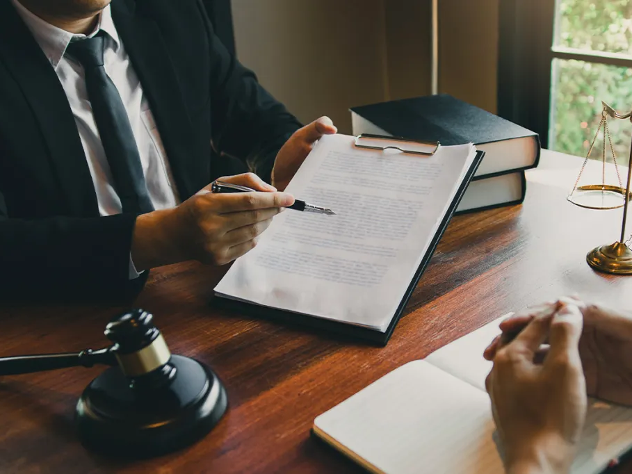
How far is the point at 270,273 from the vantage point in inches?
41.7

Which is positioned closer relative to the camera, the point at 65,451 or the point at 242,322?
the point at 65,451

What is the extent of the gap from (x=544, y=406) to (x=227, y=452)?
33 cm

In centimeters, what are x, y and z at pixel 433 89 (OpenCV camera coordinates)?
(46, -58, 270)

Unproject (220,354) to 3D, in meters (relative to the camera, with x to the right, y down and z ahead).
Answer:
(-0.13, 0.16, 0.91)

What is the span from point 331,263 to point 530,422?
0.46 m

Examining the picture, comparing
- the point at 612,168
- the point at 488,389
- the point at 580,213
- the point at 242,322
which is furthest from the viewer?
the point at 612,168

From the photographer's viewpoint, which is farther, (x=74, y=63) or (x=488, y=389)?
(x=74, y=63)

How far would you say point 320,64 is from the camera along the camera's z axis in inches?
112

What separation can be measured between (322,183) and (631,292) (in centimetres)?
50

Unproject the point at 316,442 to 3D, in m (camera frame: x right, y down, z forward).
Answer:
(0.00, 0.22, 0.74)

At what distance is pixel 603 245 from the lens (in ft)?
3.62

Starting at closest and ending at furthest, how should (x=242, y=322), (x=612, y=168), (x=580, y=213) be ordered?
(x=242, y=322) < (x=580, y=213) < (x=612, y=168)

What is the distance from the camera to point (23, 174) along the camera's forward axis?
53.6 inches

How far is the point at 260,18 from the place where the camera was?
103 inches

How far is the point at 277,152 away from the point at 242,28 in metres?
1.12

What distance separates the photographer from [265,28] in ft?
8.67

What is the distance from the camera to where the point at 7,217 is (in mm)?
1234

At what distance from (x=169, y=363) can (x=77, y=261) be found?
14.7 inches

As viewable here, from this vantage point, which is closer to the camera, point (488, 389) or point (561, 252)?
point (488, 389)

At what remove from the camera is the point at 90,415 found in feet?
2.50

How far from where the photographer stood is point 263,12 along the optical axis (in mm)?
2617

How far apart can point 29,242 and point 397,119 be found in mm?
720
